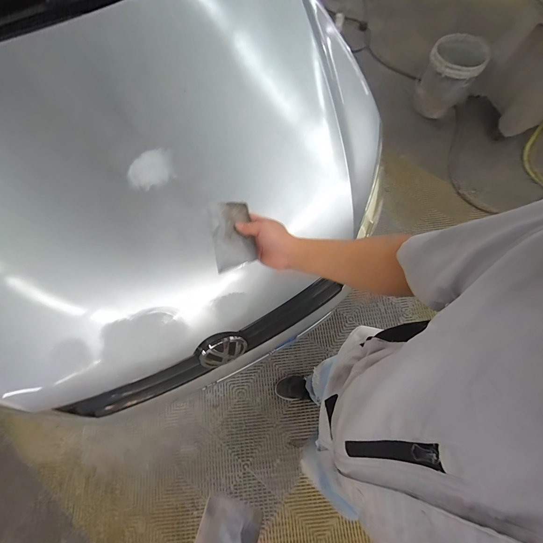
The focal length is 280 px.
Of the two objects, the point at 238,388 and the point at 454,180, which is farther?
the point at 454,180

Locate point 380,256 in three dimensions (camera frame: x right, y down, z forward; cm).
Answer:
(16.1, -2.2, 40.7)

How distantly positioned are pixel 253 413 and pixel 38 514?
1.04 meters

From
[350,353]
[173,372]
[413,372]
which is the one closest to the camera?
[413,372]

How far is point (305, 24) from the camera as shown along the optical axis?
0.76 meters

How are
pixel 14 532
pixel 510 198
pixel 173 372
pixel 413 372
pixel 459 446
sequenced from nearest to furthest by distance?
pixel 459 446
pixel 413 372
pixel 173 372
pixel 14 532
pixel 510 198

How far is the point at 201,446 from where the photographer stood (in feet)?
4.09

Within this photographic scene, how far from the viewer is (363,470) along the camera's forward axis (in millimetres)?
302

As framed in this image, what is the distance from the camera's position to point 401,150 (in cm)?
156.9

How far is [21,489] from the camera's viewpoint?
1.24m

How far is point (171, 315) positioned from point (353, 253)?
1.432 ft

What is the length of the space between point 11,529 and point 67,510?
235 mm

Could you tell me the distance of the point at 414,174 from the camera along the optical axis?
5.188 ft

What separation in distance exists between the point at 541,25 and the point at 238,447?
7.415 feet

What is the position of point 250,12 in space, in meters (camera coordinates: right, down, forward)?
(-0.061, -0.753, 0.802)

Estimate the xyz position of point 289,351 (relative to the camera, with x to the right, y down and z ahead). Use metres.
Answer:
(0.086, 0.394, 1.356)

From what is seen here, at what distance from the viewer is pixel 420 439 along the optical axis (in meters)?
0.24

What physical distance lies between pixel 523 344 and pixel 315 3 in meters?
1.03

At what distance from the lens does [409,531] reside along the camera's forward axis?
9.67 inches

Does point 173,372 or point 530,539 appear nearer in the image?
point 530,539

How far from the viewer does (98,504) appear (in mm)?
1199

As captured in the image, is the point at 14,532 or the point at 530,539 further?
the point at 14,532
